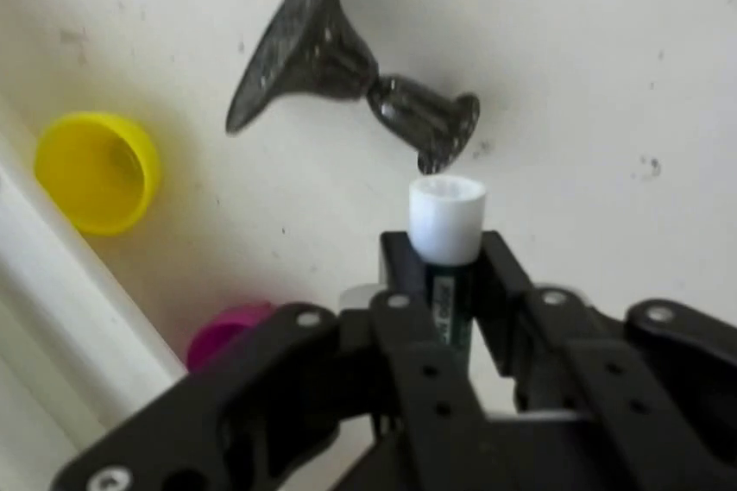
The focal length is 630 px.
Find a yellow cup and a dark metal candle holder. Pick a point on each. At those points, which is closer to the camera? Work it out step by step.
Yellow cup: pixel (97, 166), depth ~ 32.9 cm
Dark metal candle holder: pixel (312, 58), depth ~ 25.1 cm
Comparison: 25.1 < 32.9
Closer: dark metal candle holder
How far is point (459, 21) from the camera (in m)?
0.287
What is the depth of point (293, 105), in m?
0.313
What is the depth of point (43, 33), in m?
0.324
